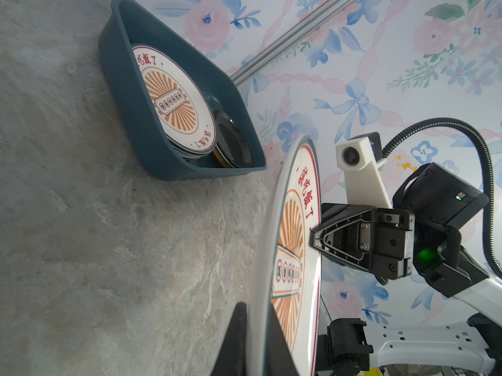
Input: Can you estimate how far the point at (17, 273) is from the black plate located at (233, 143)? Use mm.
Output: ~416 mm
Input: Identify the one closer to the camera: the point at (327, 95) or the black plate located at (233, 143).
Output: the black plate located at (233, 143)
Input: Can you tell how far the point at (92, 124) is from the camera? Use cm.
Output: ~26.2 cm
